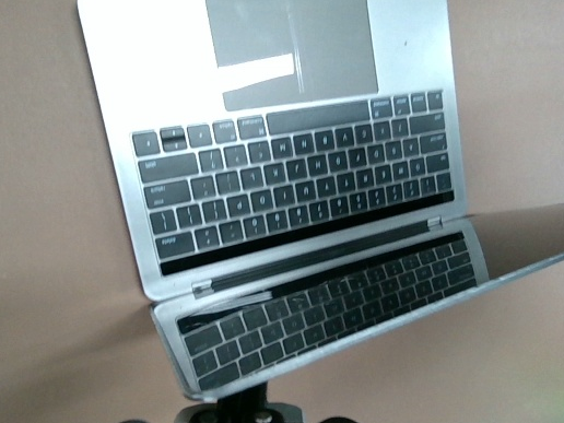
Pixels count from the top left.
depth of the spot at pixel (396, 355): 15.7 inches.
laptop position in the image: (281, 176)
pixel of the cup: Not in view.
